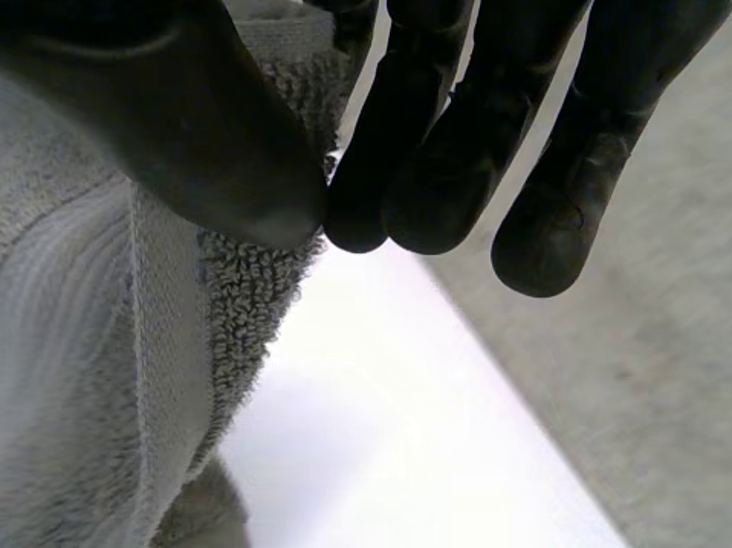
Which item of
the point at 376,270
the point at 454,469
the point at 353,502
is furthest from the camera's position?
the point at 376,270

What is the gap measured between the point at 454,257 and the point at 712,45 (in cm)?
31.1

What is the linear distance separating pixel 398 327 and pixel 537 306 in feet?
0.537

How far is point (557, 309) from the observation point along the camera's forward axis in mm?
640

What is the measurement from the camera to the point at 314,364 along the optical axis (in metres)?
0.474

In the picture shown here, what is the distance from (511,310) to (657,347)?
0.150 m

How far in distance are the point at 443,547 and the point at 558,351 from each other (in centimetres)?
28.3

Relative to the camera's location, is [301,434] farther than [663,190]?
No

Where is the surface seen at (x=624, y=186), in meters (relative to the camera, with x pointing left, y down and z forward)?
(-0.248, -0.083, 0.588)

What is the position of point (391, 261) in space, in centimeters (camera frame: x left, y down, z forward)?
(-2.8, -1.3, 66.6)

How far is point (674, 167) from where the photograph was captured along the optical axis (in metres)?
0.563

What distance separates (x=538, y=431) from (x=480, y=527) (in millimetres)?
198

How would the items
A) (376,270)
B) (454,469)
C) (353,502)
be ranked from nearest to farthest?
(353,502) < (454,469) < (376,270)

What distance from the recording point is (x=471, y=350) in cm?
66.2

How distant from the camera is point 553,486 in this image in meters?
0.602

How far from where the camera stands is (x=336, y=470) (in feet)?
1.357

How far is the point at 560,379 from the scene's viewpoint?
64.9 cm

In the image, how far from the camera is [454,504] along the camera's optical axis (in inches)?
18.71

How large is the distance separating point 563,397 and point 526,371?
1.84 inches

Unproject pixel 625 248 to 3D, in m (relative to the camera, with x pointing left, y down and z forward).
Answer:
(-0.254, -0.025, 0.596)

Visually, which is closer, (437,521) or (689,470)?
(437,521)

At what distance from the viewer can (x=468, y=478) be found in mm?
509

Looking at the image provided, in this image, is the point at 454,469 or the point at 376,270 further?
the point at 376,270
